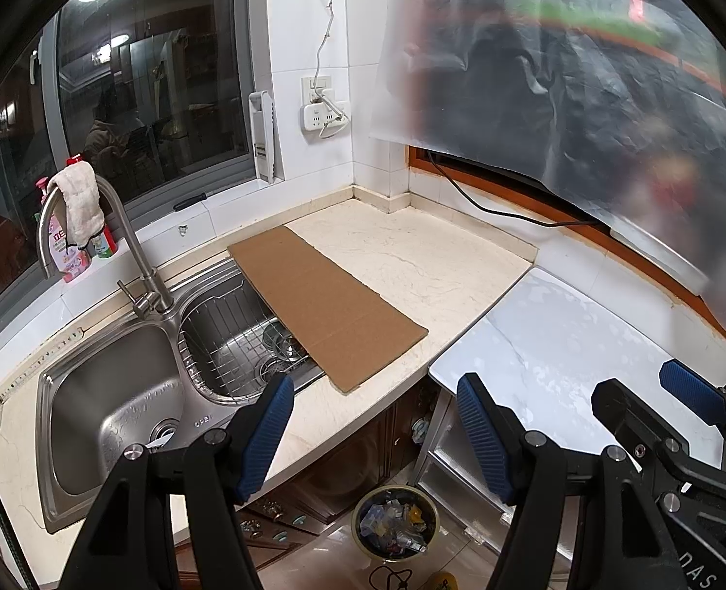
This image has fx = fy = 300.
Is pixel 306,249 less than 0.4 metres from the camera? Write 1 for yes and 0 for no. Answer: 0
Depth to the cardboard sheet located at 325,303, please. Answer: 0.511 metres.
Work out how far pixel 310,518 is from the camera's viewpoint. Answer: 0.549 metres.
What is the depth value of the sink located at 218,342? Answer: 0.609 metres.
Who is nearer to the camera, pixel 532,172 or the desk located at 422,264? Answer: Pixel 532,172.
Please tell me whether pixel 398,104 or pixel 545,457 is farther from the camera. Answer: Pixel 398,104.
how far away is pixel 437,120 from the camera in this shot Answer: 0.521 metres.
